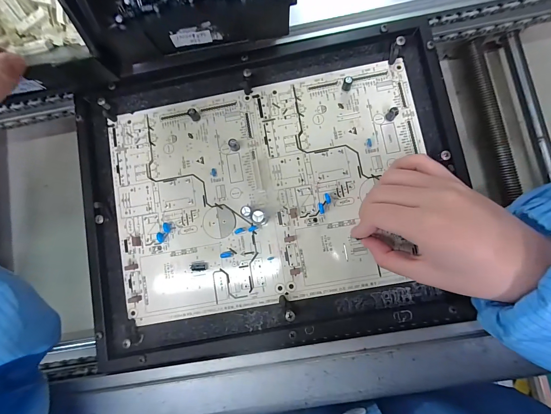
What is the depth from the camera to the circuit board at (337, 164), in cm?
24.3
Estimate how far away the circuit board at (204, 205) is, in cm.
24.6
